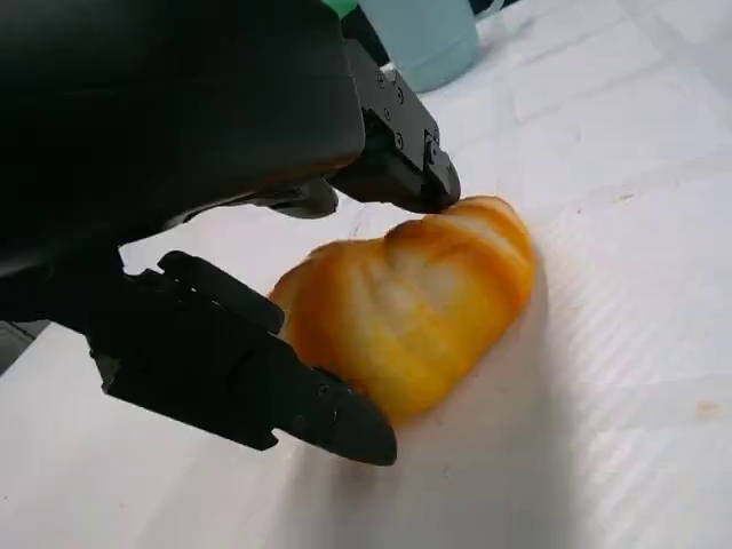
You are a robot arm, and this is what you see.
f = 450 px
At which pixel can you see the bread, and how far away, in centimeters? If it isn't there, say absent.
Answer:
x=418, y=297, 14.3 centimeters
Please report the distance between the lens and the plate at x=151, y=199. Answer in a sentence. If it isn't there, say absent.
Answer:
absent
